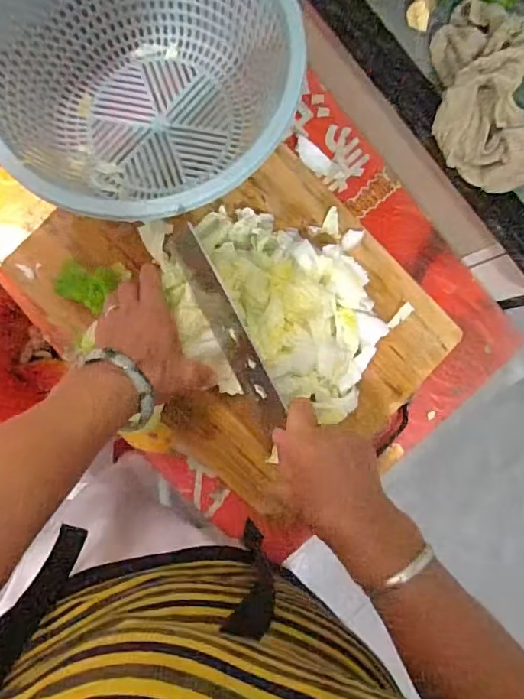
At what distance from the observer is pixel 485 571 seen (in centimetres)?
126.3

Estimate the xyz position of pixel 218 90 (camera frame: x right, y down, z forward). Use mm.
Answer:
(-44, -262, 533)

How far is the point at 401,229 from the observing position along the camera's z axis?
0.588 meters

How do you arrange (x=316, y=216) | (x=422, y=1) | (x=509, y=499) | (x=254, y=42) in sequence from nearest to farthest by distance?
(x=422, y=1) → (x=254, y=42) → (x=316, y=216) → (x=509, y=499)

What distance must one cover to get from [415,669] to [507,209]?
0.378 meters

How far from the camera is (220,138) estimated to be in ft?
1.742

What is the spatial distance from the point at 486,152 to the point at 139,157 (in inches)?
12.78

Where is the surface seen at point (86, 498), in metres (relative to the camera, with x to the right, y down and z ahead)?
(-0.233, 0.198, 0.689)

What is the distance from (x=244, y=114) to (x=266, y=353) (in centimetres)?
24.5

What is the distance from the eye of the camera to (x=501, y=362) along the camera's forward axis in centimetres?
59.7

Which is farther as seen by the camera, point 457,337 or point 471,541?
point 471,541

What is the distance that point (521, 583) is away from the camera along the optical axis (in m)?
1.418

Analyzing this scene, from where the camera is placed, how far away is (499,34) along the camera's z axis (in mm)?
414

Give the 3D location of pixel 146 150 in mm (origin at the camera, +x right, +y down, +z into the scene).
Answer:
(-117, -201, 531)

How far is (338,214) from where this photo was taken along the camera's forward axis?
1.835 ft

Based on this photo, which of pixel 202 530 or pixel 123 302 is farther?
pixel 202 530

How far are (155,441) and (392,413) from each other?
0.260 meters

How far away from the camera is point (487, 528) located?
1242 millimetres

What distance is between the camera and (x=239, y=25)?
0.504m

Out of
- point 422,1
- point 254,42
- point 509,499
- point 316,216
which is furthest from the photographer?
point 509,499

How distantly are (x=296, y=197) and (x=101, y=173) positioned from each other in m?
0.200

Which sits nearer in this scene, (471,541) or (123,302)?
(123,302)

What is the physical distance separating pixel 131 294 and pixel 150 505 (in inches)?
12.69
